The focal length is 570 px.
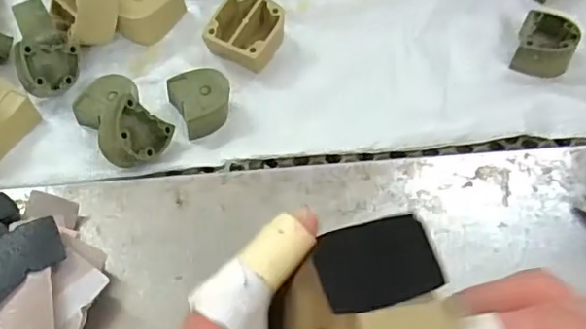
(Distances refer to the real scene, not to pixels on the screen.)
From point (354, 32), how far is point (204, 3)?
0.430 ft

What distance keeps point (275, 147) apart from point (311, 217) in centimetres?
24.9

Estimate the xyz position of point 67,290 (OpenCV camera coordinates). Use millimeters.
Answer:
(-127, 71, 302)

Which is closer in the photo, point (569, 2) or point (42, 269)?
point (42, 269)

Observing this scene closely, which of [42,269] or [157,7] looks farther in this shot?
[157,7]

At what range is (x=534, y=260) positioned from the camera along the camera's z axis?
37.1 centimetres

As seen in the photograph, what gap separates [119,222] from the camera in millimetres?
363

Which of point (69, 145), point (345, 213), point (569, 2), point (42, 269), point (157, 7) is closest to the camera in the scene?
point (42, 269)

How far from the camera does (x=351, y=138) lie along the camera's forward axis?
432mm

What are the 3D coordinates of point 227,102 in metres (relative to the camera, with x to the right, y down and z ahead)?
(-0.051, -0.047, 0.436)

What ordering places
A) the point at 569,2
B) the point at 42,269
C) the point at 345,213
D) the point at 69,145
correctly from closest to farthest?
the point at 42,269
the point at 345,213
the point at 69,145
the point at 569,2

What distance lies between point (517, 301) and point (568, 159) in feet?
0.867

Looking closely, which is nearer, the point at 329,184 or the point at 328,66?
the point at 329,184

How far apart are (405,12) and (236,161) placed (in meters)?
0.207

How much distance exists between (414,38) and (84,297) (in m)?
0.338

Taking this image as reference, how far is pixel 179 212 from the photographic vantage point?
37.1 cm

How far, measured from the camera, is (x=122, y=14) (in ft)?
1.475

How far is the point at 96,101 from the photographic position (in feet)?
1.368

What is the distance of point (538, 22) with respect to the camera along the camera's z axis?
487 mm

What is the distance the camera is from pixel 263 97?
0.451 meters

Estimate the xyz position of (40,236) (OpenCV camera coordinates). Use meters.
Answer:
(-0.148, 0.042, 0.315)

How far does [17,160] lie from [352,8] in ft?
0.992

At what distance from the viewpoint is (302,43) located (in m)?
0.483
